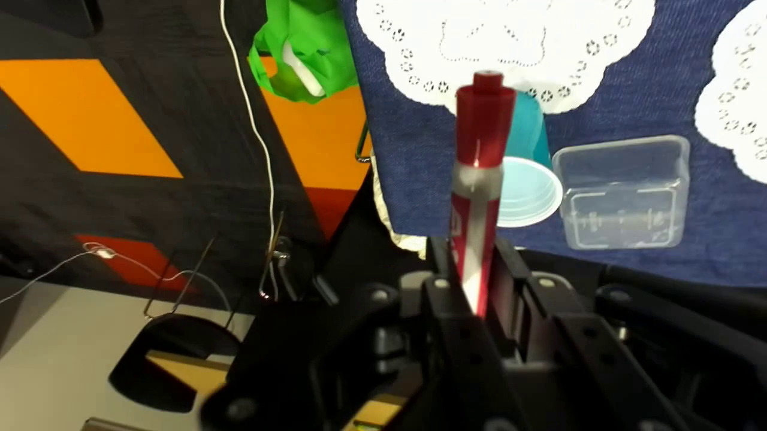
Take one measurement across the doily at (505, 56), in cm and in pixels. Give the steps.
True size ~ 21.7 cm
Edge pixels: (385, 56), (624, 56)
Apparent size = 624 - 385 = 239 px
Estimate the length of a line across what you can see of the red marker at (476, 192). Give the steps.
True size ~ 1.5 cm
Edge pixels: (452, 189), (500, 195)
Apparent size = sqrt((500 - 452)**2 + (195 - 189)**2) = 48 px
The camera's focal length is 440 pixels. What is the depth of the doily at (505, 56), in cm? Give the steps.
Depth = focal length * true size / apparent size = 440 * 21.7 / 239 = 39.9 cm
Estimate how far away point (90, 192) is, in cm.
228.0
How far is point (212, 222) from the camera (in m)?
2.217
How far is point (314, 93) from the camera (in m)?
1.192
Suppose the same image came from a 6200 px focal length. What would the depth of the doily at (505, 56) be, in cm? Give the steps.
Depth = focal length * true size / apparent size = 6200 * 21.7 / 239 = 562.9 cm
